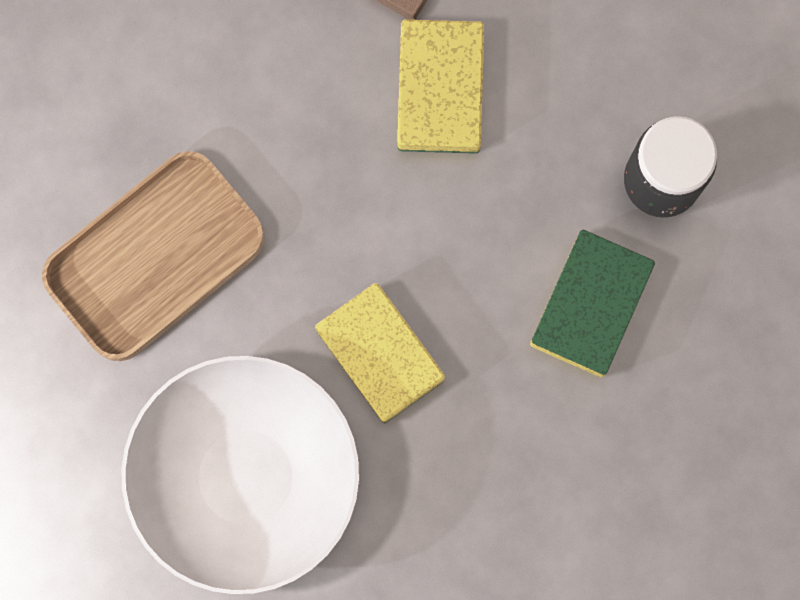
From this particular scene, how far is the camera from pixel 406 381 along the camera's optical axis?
5.371 feet

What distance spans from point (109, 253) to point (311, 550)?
0.297 m

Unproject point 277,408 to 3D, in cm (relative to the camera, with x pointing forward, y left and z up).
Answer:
(165.1, 9.9, -8.8)

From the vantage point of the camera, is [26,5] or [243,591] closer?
[243,591]

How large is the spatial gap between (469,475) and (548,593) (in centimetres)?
11.4

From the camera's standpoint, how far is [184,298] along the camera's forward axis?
167.3 centimetres

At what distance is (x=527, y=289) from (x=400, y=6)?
0.839 feet

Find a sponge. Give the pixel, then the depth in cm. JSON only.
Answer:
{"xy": [440, 86], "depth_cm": 166.9}

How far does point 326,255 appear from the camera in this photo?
168.0cm

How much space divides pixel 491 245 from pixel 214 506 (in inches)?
12.21

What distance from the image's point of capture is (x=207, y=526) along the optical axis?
5.398 feet

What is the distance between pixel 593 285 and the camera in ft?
5.404

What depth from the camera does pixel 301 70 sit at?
170.1cm

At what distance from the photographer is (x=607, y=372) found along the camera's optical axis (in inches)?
65.57

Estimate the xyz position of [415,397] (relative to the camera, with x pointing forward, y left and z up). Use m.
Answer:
(1.636, -0.012, -0.078)

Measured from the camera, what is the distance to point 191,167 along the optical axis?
1688mm
